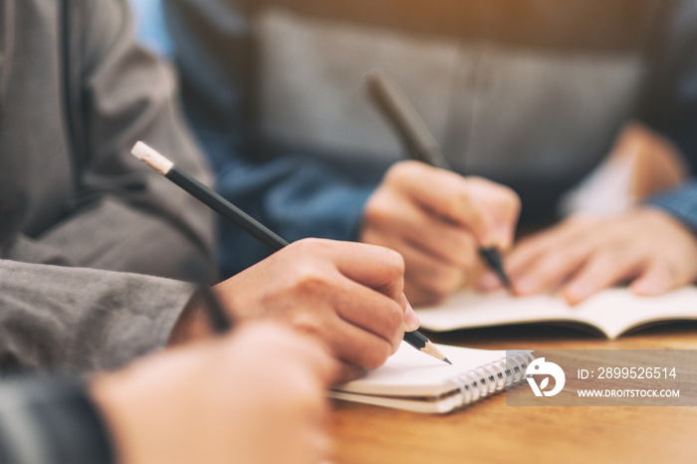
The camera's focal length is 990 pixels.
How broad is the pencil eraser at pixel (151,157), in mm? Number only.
8
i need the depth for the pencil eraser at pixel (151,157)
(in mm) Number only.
459
